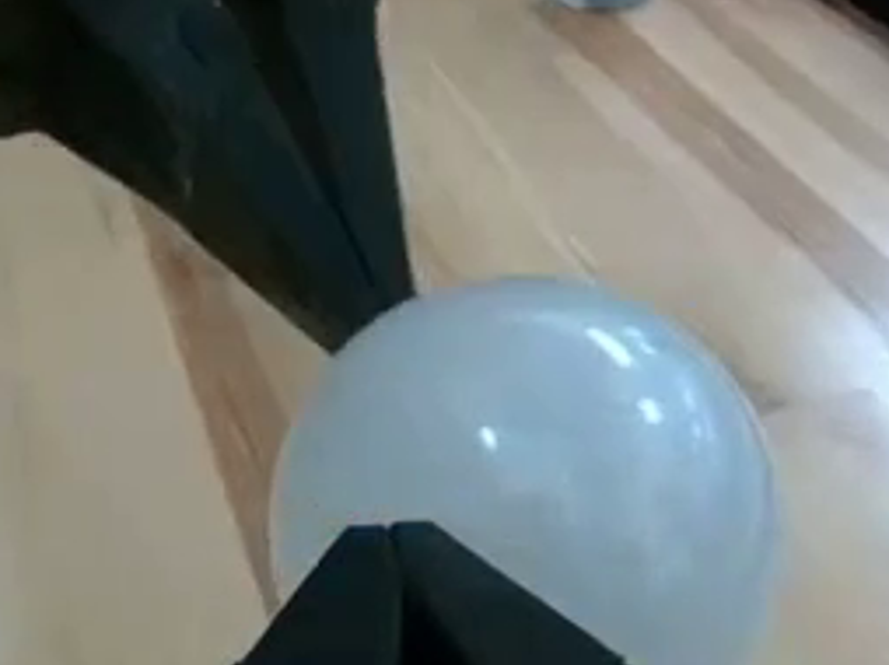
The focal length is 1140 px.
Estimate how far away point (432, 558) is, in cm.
9.6
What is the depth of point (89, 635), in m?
0.272
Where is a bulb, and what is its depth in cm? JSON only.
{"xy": [523, 418], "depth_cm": 12.3}
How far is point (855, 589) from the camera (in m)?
0.276
